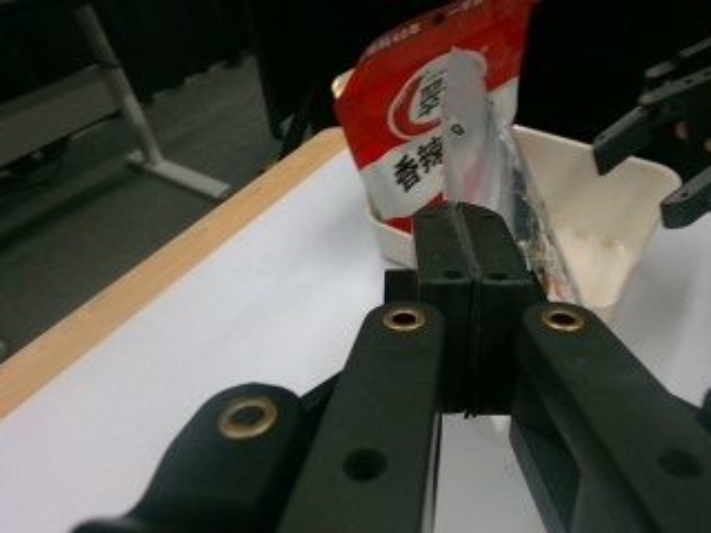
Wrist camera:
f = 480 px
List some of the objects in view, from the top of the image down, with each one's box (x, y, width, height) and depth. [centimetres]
1. red snack bag: [336, 0, 199, 231]; 34.1 cm
2. white plastic bin: [369, 127, 311, 195]; 45.1 cm

